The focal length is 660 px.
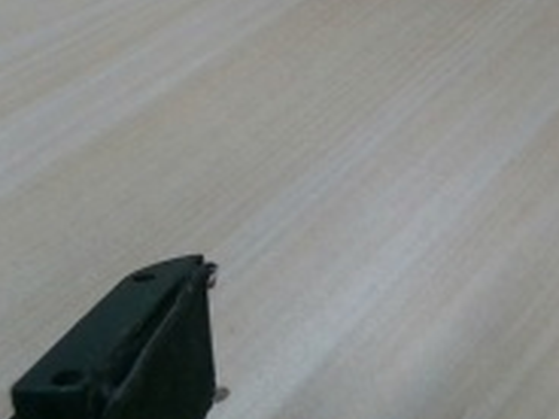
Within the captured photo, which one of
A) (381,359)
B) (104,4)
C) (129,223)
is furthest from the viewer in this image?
(104,4)

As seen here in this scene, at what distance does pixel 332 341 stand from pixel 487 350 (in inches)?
1.30

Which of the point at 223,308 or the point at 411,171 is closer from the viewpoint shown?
the point at 223,308

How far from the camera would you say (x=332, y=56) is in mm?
190

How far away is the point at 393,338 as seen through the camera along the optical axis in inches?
5.39

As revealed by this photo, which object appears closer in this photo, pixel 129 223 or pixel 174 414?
pixel 174 414

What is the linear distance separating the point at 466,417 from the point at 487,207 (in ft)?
0.178

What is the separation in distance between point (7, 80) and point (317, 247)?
0.093 metres

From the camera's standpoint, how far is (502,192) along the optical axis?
160 mm

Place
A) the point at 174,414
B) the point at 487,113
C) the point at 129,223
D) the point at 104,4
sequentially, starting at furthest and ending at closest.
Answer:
the point at 104,4 → the point at 487,113 → the point at 129,223 → the point at 174,414

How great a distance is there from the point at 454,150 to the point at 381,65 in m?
0.036

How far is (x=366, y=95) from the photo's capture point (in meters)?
0.181

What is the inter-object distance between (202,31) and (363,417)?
120mm

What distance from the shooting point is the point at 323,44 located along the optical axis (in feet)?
0.633

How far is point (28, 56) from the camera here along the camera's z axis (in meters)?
0.189

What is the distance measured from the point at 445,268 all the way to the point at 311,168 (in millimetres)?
42

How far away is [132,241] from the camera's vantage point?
153mm

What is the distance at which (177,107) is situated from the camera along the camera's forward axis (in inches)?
7.01

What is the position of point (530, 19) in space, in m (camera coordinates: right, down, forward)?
(0.079, -0.060, 0.201)

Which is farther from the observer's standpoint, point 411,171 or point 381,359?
point 411,171

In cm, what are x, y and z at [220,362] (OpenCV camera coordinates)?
(-1.1, 3.1, 13.5)

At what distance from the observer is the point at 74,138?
0.172 metres

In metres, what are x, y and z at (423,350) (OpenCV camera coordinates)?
(0.030, 0.030, 0.135)
